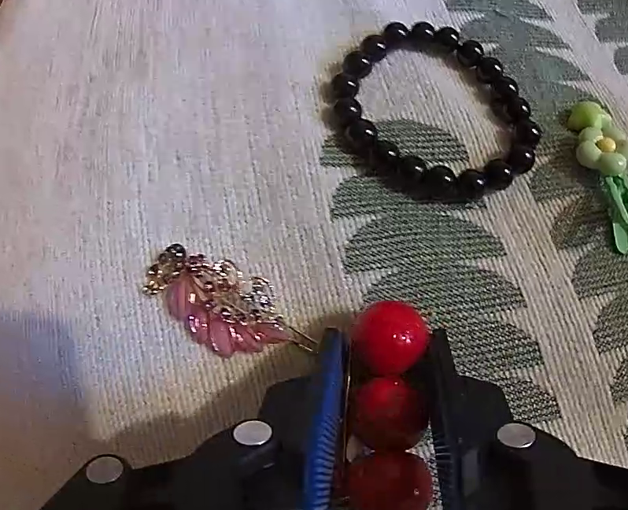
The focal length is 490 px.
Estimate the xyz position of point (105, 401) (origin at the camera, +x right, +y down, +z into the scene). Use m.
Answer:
(-0.057, 0.040, 0.119)

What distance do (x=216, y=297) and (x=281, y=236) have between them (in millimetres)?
25

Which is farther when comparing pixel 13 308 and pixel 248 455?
pixel 13 308

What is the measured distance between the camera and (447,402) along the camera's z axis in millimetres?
86

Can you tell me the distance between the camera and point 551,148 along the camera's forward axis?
0.140 meters

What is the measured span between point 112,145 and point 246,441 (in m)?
0.109

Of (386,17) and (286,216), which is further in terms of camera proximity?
(386,17)

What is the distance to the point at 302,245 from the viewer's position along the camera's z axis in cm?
13.3

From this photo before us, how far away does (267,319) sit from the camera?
4.96 inches

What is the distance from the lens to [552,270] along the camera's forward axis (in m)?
0.126

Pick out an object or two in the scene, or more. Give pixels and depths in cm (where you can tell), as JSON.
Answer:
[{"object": "pink leaf brooch", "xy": [218, 305], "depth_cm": 12.6}, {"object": "green flower clip", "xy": [609, 174], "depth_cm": 12.7}, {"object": "black bead bracelet", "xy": [434, 111]}]

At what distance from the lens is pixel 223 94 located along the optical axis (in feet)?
0.489

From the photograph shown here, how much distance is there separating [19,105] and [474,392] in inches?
7.63

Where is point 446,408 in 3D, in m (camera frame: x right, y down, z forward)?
(0.024, 0.029, 0.085)

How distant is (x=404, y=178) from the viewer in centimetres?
13.7

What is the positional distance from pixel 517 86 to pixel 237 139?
0.301 ft

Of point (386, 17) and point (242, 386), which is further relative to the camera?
point (386, 17)

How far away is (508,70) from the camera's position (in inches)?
5.98
